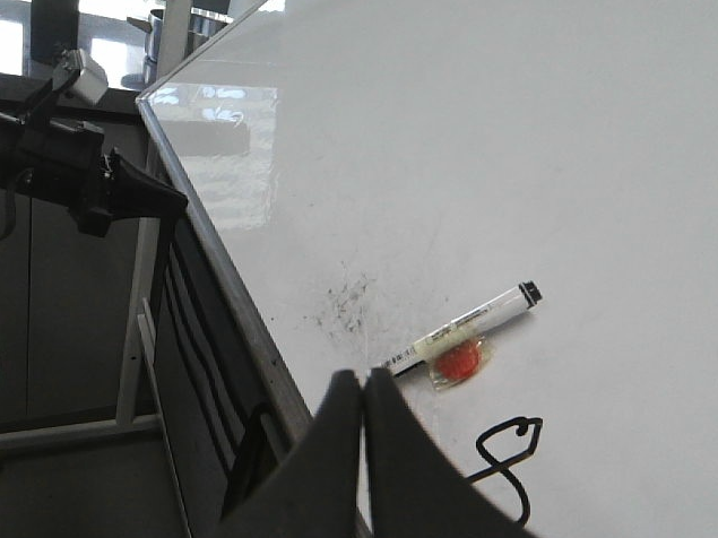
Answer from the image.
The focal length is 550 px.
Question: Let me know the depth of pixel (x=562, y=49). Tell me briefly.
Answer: 45.0 cm, roughly.

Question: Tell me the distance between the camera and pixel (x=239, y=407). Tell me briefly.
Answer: About 57.5 cm from the camera.

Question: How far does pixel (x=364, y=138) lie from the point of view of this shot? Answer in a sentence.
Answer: The camera is 52.4 cm from pixel (x=364, y=138).

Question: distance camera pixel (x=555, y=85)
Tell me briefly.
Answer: Close to 43.3 cm.

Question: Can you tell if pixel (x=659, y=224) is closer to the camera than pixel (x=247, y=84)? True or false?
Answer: True

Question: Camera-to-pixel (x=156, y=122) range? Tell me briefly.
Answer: Maybe 77.2 cm.

